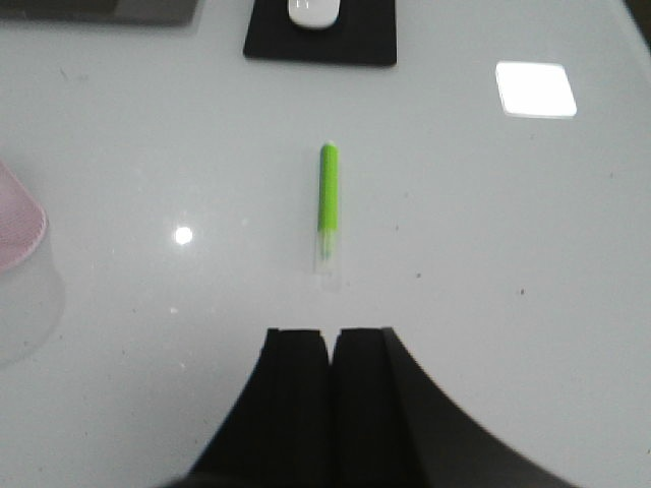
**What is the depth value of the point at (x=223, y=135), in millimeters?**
470

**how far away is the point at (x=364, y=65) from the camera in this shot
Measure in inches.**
20.9

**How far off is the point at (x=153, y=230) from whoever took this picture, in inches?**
16.2

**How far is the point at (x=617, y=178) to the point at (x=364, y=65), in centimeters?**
26.8

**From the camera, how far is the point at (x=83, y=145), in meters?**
0.455

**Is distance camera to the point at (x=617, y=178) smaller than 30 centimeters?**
No

